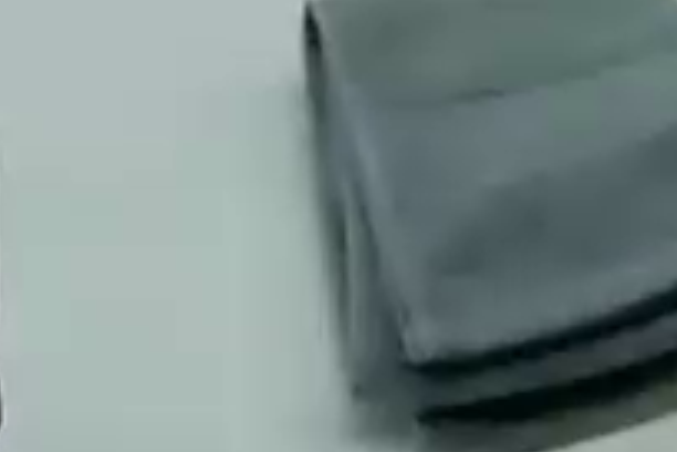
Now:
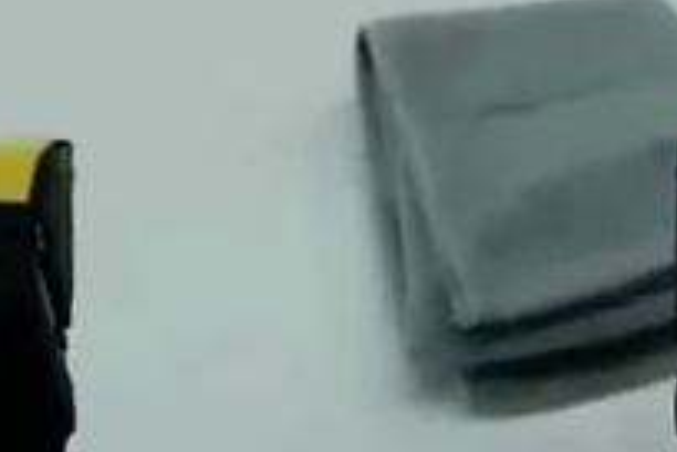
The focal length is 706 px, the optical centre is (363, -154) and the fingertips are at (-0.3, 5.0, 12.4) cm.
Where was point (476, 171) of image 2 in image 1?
[438, 167]
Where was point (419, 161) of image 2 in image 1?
[367, 156]
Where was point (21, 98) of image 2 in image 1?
out of view
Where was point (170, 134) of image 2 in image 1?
[105, 118]
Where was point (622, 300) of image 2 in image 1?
[615, 330]
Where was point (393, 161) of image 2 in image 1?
[339, 154]
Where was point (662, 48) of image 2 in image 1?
[652, 25]
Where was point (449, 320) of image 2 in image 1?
[398, 354]
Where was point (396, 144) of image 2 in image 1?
[343, 135]
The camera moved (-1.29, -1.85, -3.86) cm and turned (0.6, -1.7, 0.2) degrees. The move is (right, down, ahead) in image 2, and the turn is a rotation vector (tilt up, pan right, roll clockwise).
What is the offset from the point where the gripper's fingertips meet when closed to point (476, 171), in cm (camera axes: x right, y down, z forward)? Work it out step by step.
In image 1: (438, 167)
Lens distortion: too large to triangulate
Depth ≈ 24.5 cm
Right of the camera ≈ 4.3 cm
Down from the camera ≈ 12.3 cm
From the fingertips = (right, down, depth) − fingertips = (4.3, 12.3, 24.5) − (-0.3, 5.0, 12.4) = (4.6, 7.3, 12.1) cm
Would closing now pinch that exact spot? no
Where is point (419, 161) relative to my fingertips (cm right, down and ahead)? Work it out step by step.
In image 1: (367, 156)
Lens distortion: too large to triangulate
Depth ≈ 25.2 cm
Right of the camera ≈ 2.2 cm
Down from the camera ≈ 12.1 cm
From the fingertips = (right, down, depth) − fingertips = (2.2, 12.1, 25.2) − (-0.3, 5.0, 12.4) = (2.5, 7.1, 12.8) cm
Would closing now pinch that exact spot? no
